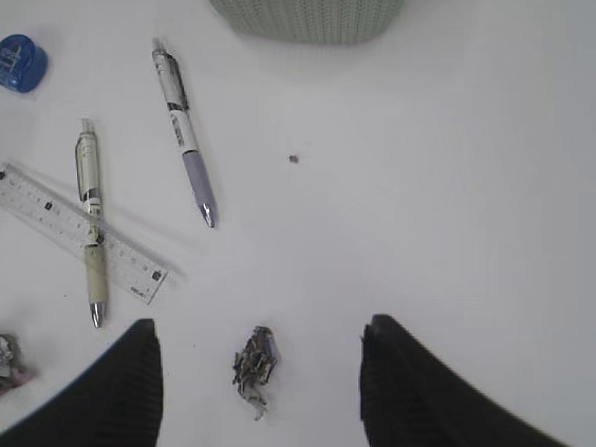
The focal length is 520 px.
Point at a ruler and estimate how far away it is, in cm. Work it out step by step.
Position in the image: (135, 269)
Edge pixels: (65, 248), (87, 215)
Size in the image = sqrt((87 - 65)^2 + (248 - 215)^2) = 40 px
Actual size ≈ 2.8 cm
Distance from the camera = focal length * actual size / size in the image = 520 * 2.8 / 40 = 36.4 cm
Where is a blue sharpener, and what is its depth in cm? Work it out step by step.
Position in the image: (15, 63)
Edge pixels: (3, 85), (32, 42)
Size in the image = sqrt((32 - 3)^2 + (85 - 42)^2) = 52 px
Actual size ≈ 3.8 cm
Distance from the camera = focal length * actual size / size in the image = 520 * 3.8 / 52 = 38.0 cm
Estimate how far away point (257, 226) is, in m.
0.348
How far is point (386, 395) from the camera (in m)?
0.100
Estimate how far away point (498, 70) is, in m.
0.344
